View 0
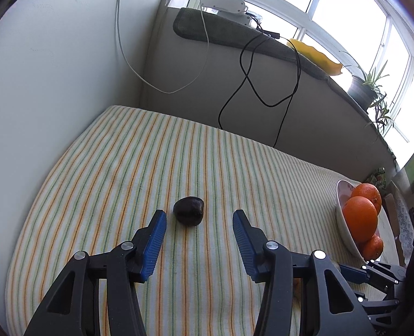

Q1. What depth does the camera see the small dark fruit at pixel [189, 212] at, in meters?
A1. Roughly 0.127 metres.

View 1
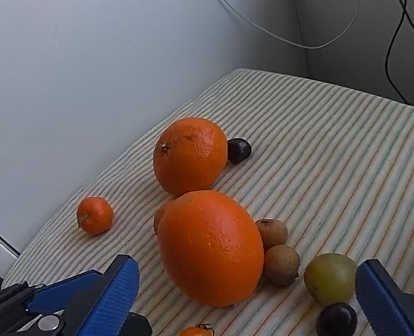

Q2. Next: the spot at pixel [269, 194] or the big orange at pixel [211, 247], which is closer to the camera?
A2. It looks like the big orange at pixel [211, 247] is nearer.

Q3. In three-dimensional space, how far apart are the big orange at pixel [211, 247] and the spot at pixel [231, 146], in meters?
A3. 0.141 metres

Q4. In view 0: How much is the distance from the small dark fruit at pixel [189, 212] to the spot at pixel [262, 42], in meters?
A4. It's about 0.398 metres.

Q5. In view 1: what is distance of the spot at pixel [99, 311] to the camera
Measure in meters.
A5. I'd say 0.079 metres.

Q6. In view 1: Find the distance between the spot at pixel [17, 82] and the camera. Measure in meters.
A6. The spot at pixel [17, 82] sits about 0.282 metres away.

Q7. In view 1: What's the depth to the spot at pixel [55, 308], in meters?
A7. Close to 0.169 metres.

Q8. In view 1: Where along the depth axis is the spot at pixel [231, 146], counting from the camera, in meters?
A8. Estimated at 0.289 metres.

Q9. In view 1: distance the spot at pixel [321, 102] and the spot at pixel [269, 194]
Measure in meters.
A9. Straight line: 0.136 metres.

